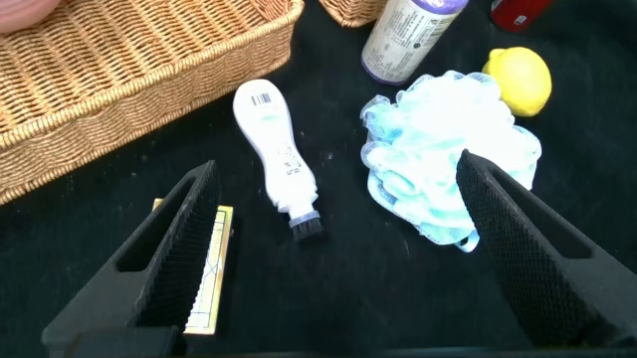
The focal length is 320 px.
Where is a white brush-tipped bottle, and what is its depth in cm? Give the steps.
Position in the image: (260, 105)
Endpoints: (249, 82), (310, 234)
Span in the image = sqrt((310 - 249)^2 + (234 - 82)^2) = 164 px
Physical span: about 14.6 cm
Depth = focal length * physical span / span in the image = 320 * 14.6 / 164 = 28.5 cm
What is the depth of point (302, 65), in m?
0.35
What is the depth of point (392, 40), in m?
0.32
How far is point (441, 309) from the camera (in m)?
0.29
